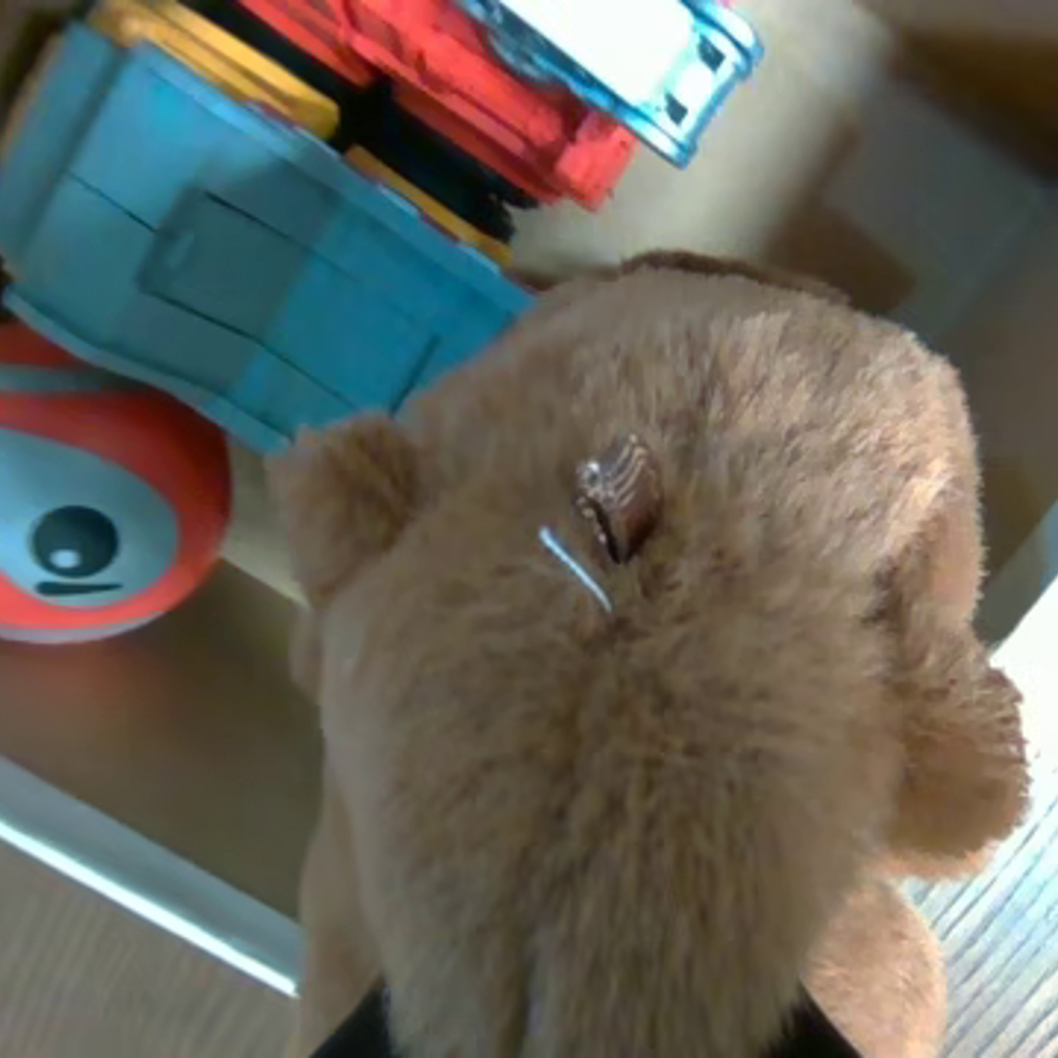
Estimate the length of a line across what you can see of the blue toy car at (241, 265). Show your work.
Physical size ≈ 4.3 cm
Edges: (171, 391), (312, 140)
Size in pixels = √((312 - 171)² + (391 - 140)²) = 288 px
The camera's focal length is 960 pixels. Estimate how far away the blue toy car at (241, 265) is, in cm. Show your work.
Distance = focal length · physical size / size in pixels = 960 · 4.3 / 288 = 14.3 cm
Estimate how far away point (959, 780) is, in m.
0.077
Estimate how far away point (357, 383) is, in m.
0.150
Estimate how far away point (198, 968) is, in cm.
28.0
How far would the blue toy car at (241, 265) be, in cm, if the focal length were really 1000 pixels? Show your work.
Distance = focal length · physical size / size in pixels = 1000 · 4.3 / 288 = 14.9 cm
